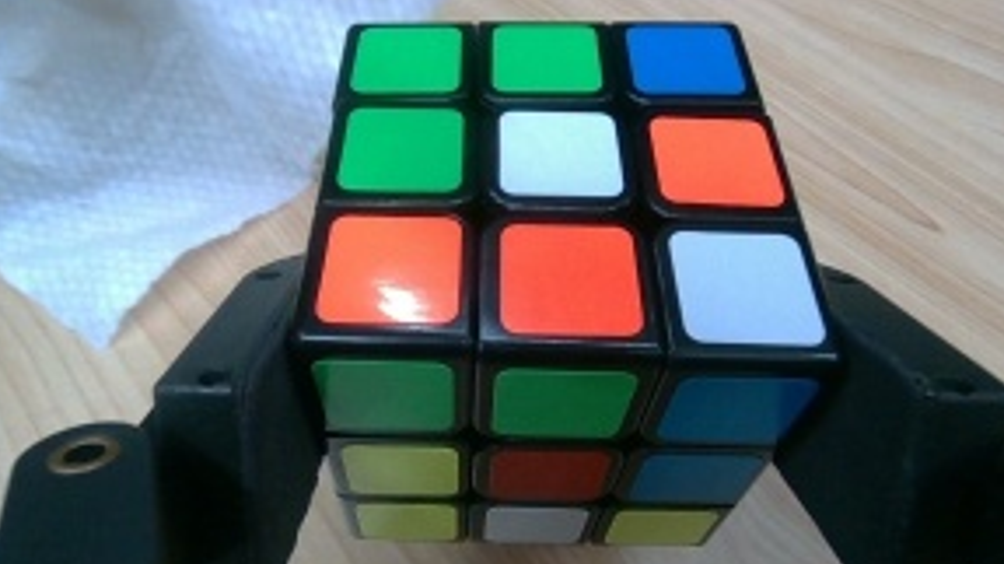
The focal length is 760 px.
**Question:** What is the position of the tissue expressed in the camera frame? Axes: x right, y down, z forward. Answer in centimeters.
**Answer:** [-8.2, -4.8, 19.0]

